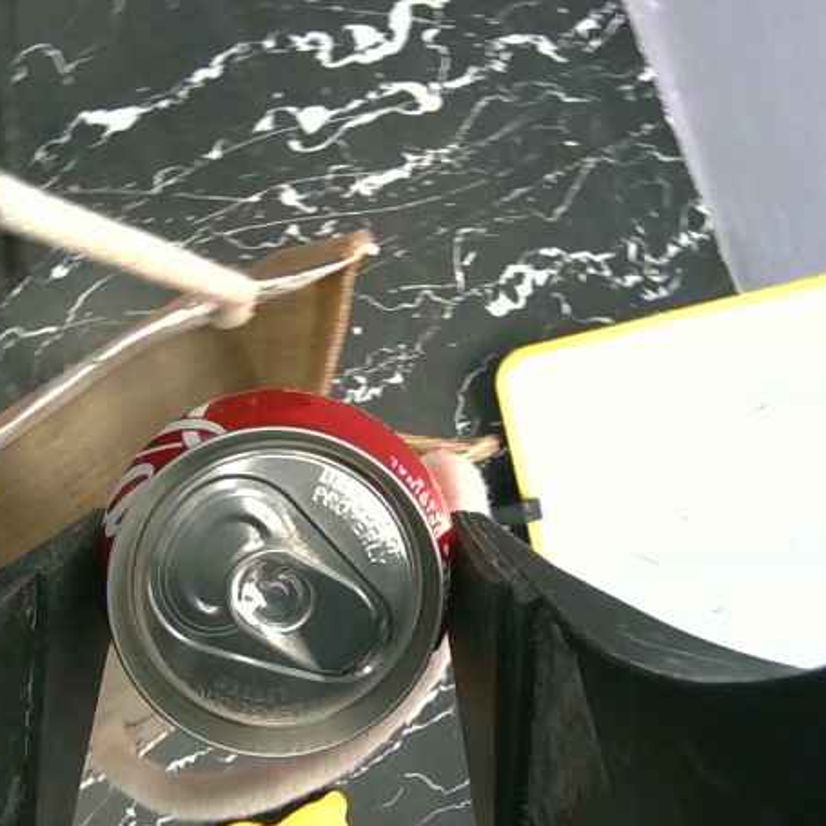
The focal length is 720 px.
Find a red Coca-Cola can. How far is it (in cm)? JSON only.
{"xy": [278, 531], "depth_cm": 11.4}
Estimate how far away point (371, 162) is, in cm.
41.5
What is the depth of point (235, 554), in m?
0.113
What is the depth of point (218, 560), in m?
0.113
